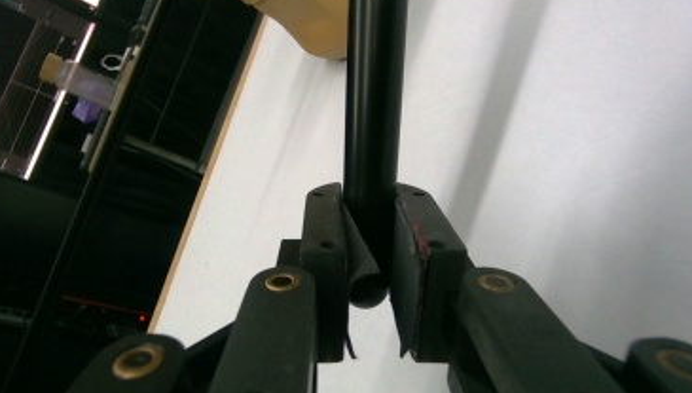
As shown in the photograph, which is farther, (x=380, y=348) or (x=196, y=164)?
(x=196, y=164)

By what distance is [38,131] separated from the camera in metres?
1.291

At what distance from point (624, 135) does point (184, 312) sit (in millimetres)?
314

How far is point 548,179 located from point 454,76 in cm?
6.6

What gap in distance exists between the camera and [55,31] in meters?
1.307

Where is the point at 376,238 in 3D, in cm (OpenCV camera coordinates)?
(0.7, 1.0, 10.0)

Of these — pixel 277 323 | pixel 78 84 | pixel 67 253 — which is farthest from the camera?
pixel 78 84

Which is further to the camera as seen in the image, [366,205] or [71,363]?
[71,363]

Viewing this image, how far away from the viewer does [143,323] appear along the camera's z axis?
1.714m

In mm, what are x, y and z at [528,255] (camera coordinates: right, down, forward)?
(52, 17, 121)

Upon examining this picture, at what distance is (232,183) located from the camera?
33.7 centimetres

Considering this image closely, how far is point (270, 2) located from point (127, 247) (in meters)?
1.545

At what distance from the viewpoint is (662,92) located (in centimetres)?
10.9

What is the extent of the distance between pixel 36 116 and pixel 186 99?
1.655 feet

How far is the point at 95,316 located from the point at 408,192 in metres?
1.930

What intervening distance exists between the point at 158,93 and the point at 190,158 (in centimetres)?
26.9

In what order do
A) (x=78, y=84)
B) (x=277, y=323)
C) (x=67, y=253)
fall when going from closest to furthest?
(x=277, y=323)
(x=67, y=253)
(x=78, y=84)

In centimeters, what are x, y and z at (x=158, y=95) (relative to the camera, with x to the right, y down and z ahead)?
(-71.8, -38.4, 153.6)

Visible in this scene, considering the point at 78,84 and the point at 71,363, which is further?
the point at 71,363

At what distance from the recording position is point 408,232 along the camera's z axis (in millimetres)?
86

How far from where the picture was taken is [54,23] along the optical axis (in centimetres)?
130.2

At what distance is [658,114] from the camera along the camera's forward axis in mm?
107

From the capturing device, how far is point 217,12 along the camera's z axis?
1589 mm
